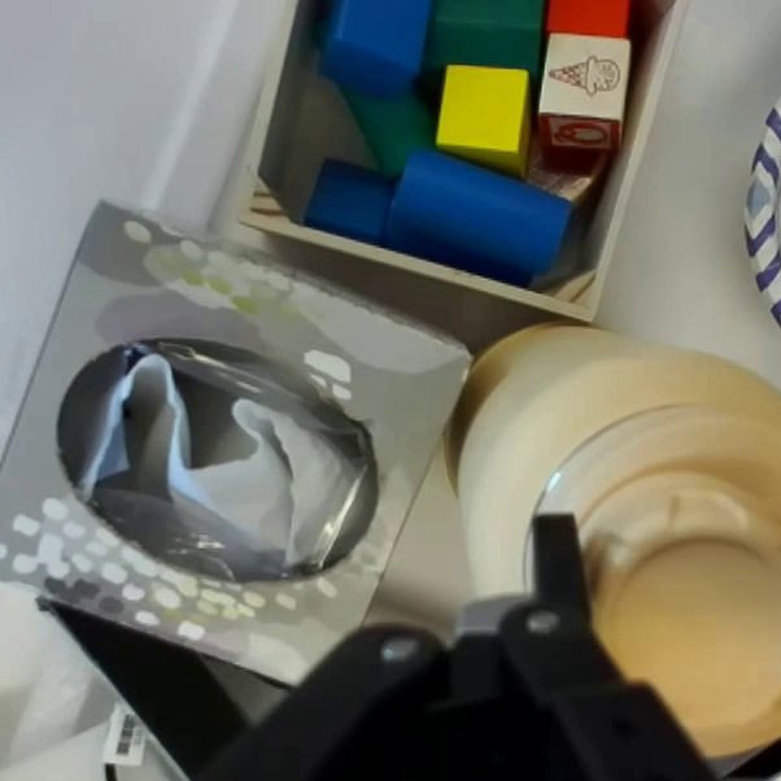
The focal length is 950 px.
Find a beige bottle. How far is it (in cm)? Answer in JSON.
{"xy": [620, 432], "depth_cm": 18.5}
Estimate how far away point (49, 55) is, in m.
0.334
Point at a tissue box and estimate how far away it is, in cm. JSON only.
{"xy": [240, 400], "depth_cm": 26.2}
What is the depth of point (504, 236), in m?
0.350
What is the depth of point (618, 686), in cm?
10.5
